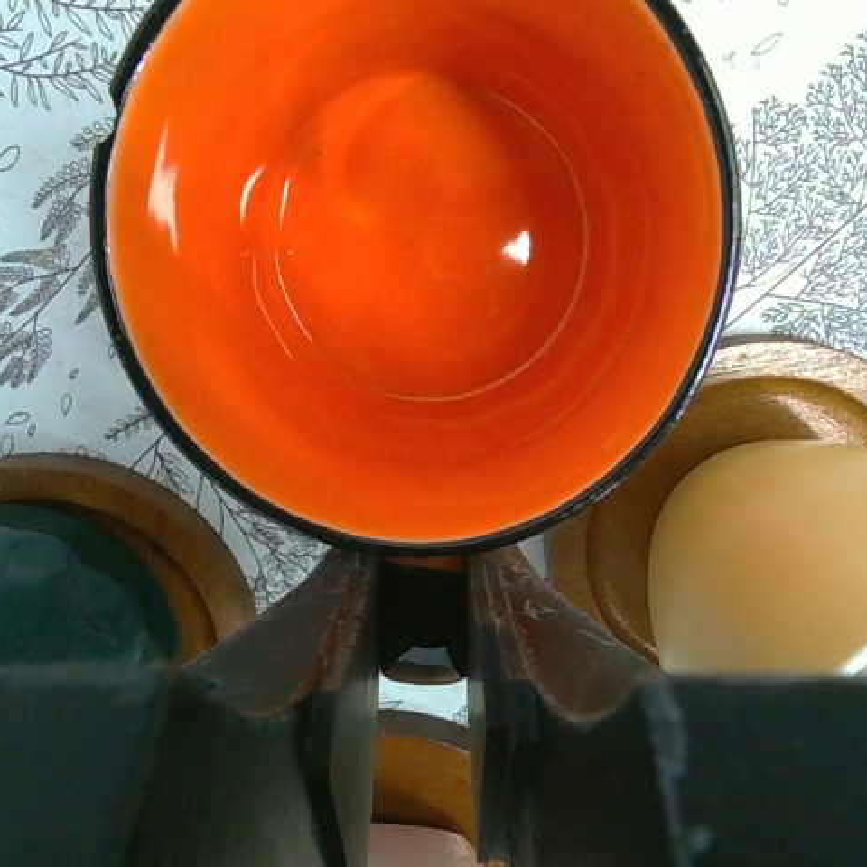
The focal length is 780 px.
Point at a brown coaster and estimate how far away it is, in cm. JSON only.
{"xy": [784, 389], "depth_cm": 19.8}
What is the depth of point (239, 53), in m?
0.112
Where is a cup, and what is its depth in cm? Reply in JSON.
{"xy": [418, 217], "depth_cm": 14.8}
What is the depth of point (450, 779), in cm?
23.0
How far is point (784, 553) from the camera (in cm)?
13.4
